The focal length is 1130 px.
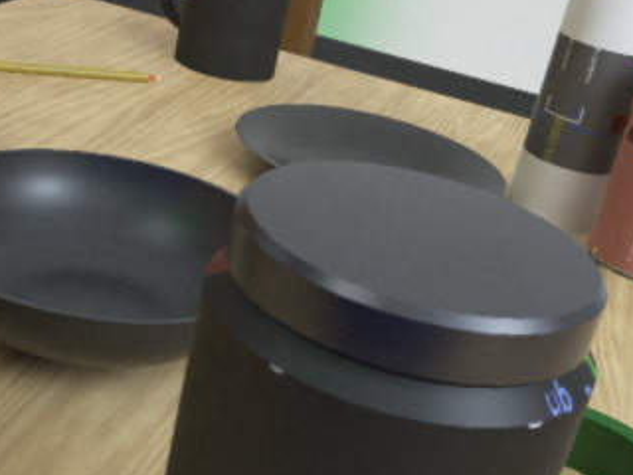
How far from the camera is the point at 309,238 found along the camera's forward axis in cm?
22.2

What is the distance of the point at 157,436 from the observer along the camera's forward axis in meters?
0.41

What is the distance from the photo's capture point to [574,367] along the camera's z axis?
225 millimetres

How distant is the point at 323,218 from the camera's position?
0.23 meters

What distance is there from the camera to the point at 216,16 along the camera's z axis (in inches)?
33.40

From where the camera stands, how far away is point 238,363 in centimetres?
22.1

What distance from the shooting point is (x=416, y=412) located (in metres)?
0.21

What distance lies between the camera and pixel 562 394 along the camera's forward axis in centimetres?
22.4
